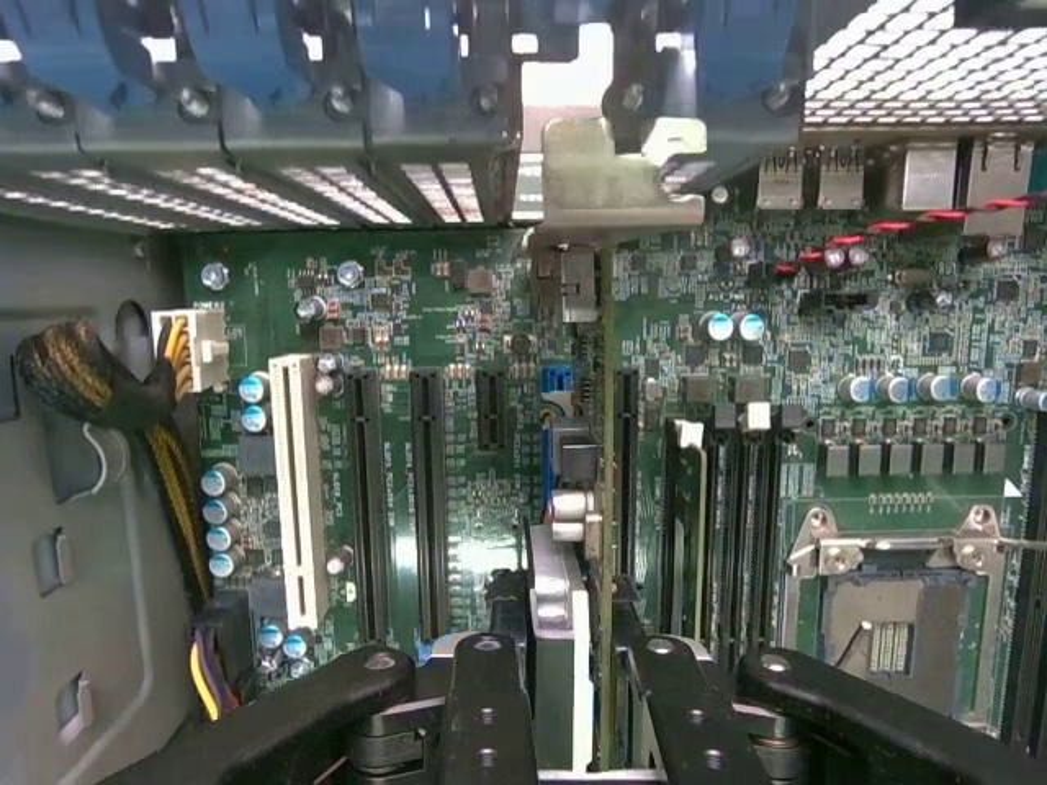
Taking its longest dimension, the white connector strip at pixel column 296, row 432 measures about 0.086 meters.
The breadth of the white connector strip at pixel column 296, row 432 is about 0.013 meters.
